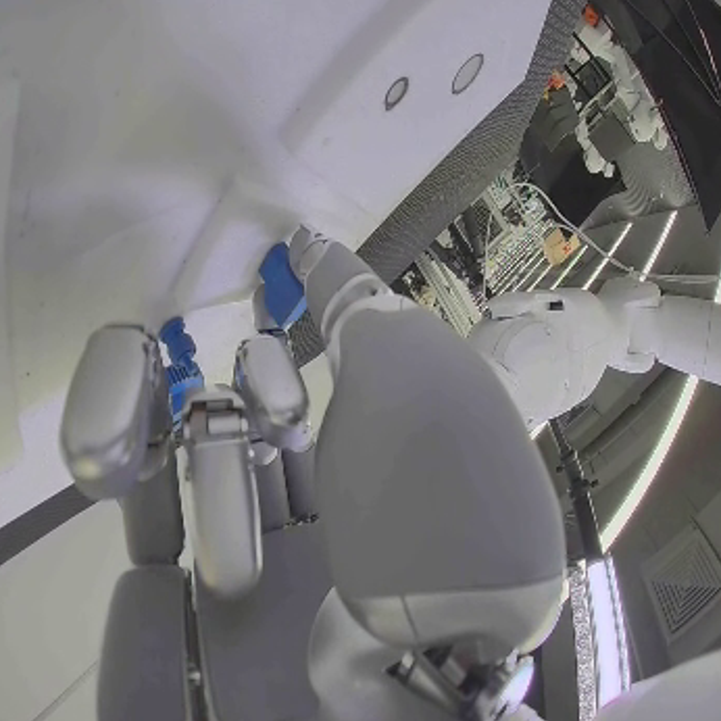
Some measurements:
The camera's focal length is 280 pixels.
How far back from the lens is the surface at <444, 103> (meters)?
0.124 metres

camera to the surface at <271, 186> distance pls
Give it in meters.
0.098 metres

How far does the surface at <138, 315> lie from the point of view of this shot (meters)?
0.092 metres

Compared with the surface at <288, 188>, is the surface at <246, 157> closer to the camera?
yes

